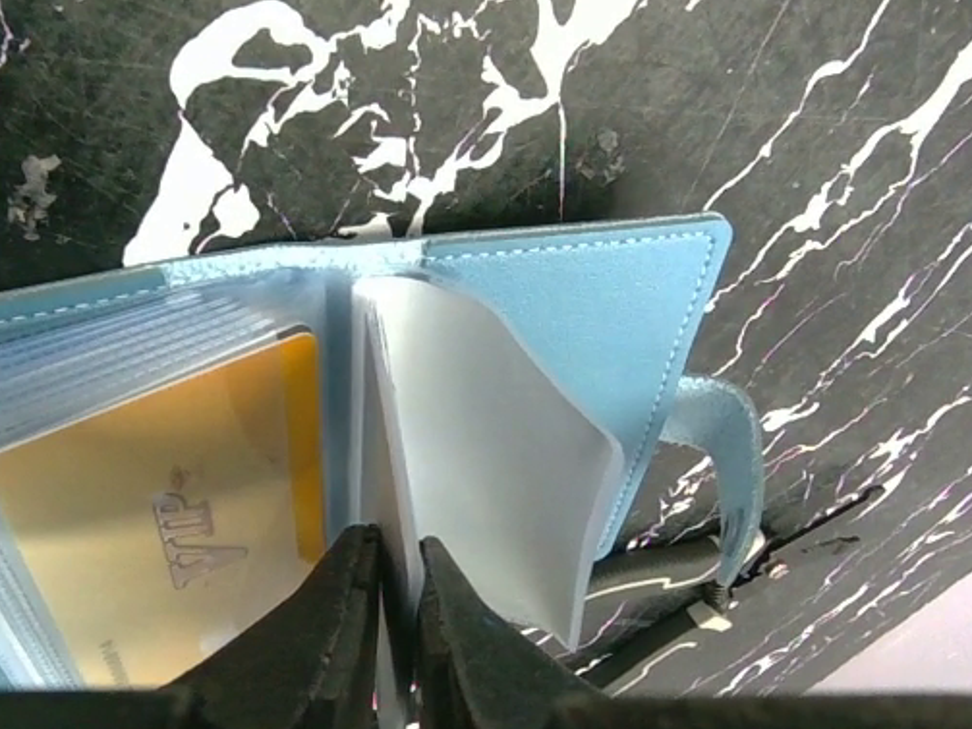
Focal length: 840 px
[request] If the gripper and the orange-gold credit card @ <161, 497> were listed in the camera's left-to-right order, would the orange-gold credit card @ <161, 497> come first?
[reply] yes
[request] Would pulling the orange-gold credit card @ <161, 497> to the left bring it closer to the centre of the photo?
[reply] no
